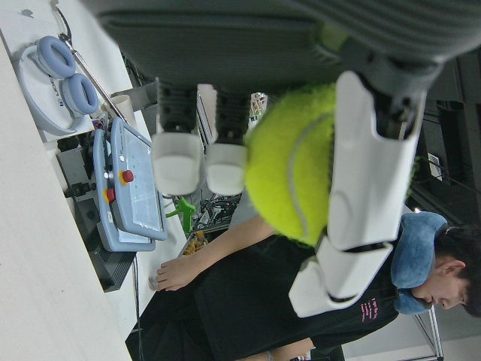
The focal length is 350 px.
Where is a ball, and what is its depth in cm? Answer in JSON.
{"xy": [291, 143], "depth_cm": 11.2}
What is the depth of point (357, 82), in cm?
7.6
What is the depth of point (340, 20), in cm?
6.2
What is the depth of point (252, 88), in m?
0.118
